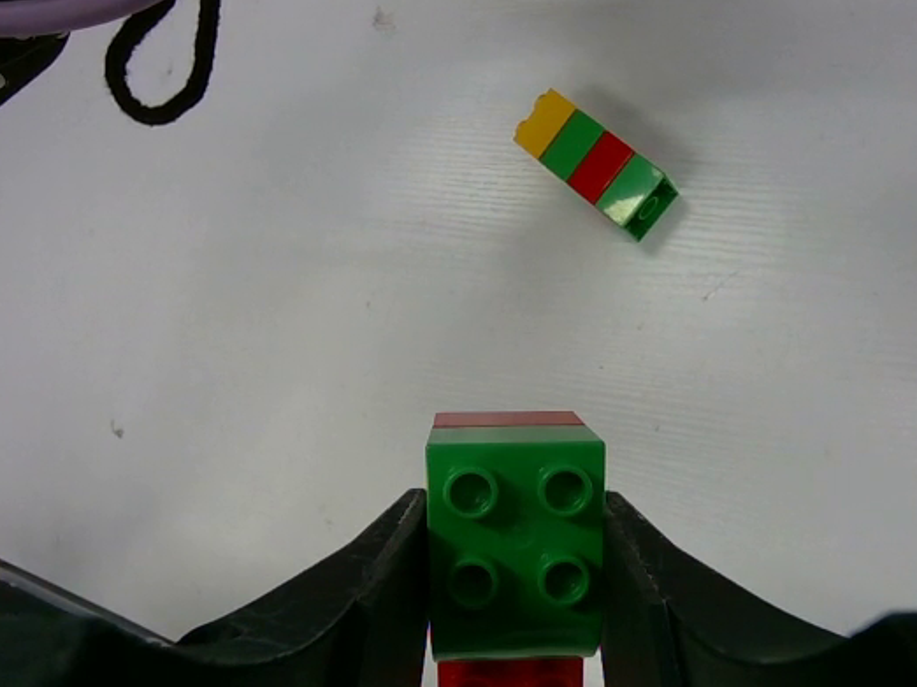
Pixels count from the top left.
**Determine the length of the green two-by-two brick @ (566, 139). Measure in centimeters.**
Probably 8 cm.

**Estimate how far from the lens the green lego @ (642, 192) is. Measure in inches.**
Estimated at 13 in.

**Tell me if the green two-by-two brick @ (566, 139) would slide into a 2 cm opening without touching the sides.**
no

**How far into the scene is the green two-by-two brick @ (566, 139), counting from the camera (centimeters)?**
It's 34 cm away.

